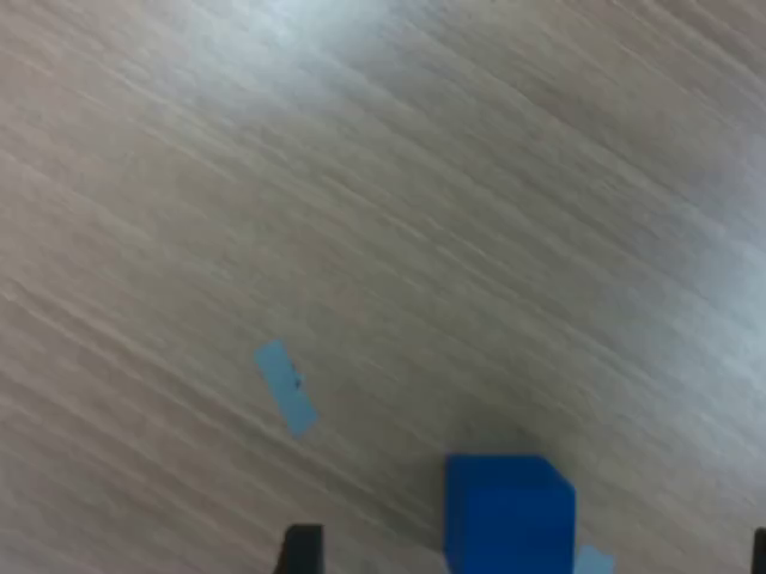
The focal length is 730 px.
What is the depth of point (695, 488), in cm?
19.2
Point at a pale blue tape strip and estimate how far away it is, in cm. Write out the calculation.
Pixel: (284, 386)
Edge pixels: (266, 343), (308, 427)
Size in the image = √((308 - 266)² + (427 - 343)²) = 94 px
Physical size ≈ 2.4 cm
Depth = focal length × physical size / size in the image = 730 × 2.4 / 94 = 18.6 cm
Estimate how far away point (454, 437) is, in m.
0.187
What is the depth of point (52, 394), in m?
0.181
